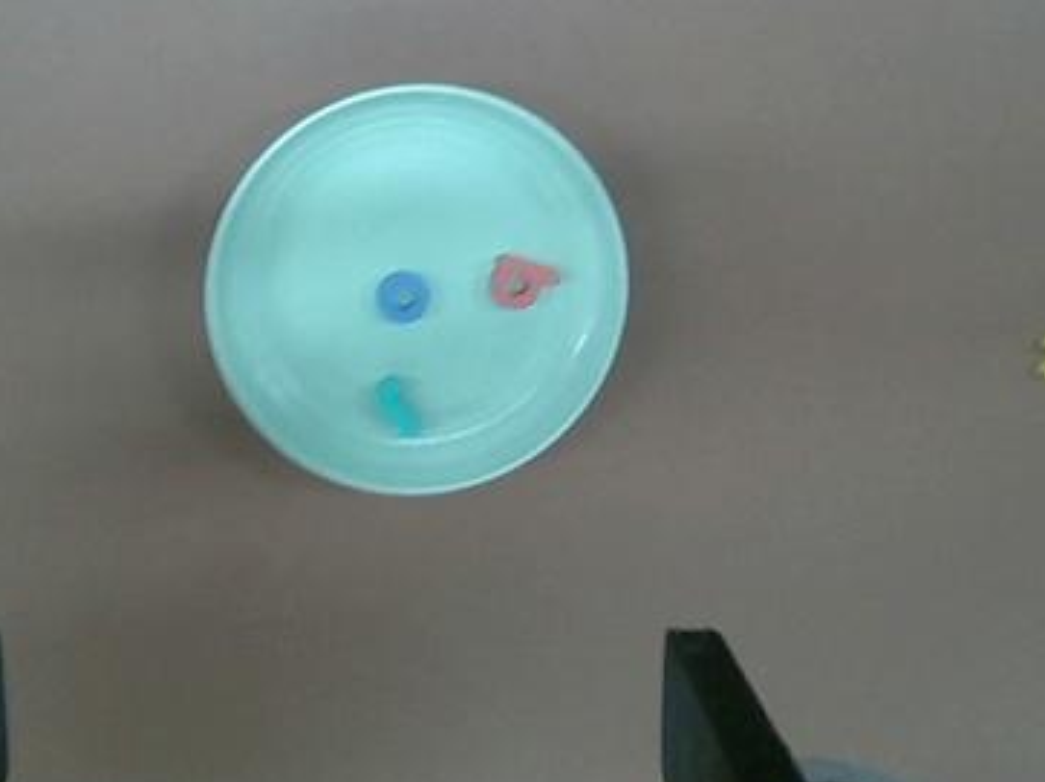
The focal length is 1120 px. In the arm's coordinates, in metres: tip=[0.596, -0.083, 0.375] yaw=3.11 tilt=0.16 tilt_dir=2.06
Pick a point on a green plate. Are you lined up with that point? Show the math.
Green plate: pixel (313, 206)
Where the gripper would land: (321, 185)
Gap right in the image ≈ -0.005 m
Gap up in the image ≈ -0.010 m
Image right, in the arm's axes = (cos(yaw), sin(yaw)) = (cos(3.11), sin(3.11)) = (-1.000, 0.032)
Image up, in the arm's axes = (-sin(yaw), cos(yaw)) = (-0.032, -1.000)
Move = gap right × image right + gap up × image up = -0.005 × (-1.000, 0.032) + (-0.010) × (-0.032, -1.000) = (0.005, 0.010) m
Goal = tip + move = (0.596, -0.083) + (0.005, 0.010) = (0.601, -0.073) m
Distance to move = √(0.005² + 0.010²) = 0.011 m
Lined up (within 0.02 m)? 0.011 < 0.02, so yes
